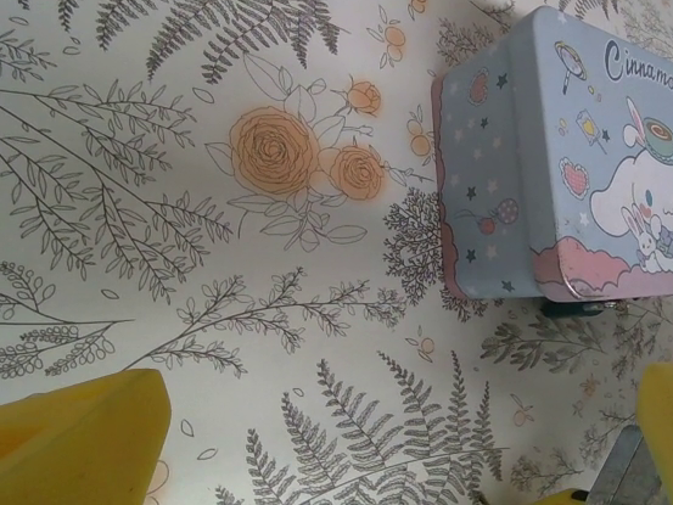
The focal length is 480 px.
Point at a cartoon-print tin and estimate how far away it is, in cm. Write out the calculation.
Location: (585, 179)
Opposite edges: (578, 20), (597, 299)
Apparent size = sqrt((597 - 578)^2 + (299 - 20)^2) = 280 px
Physical size: about 12.7 cm
Distance from the camera = focal length * physical size / apparent size = 480 * 12.7 / 280 = 21.8 cm
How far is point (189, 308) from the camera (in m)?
0.176
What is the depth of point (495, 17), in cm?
30.6
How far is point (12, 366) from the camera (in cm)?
14.5
